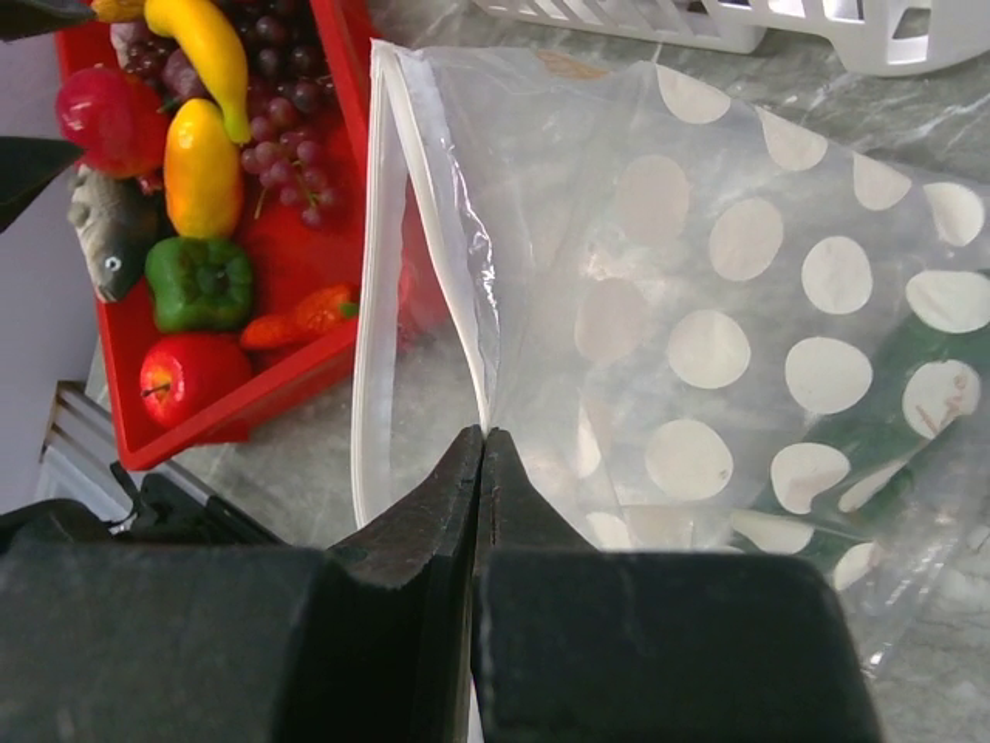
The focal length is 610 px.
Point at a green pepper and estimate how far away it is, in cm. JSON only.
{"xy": [201, 279], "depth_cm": 44.6}
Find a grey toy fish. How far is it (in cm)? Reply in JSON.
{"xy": [115, 220], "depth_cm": 45.2}
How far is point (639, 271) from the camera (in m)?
0.282
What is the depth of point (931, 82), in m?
0.272
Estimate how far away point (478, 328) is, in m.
0.149
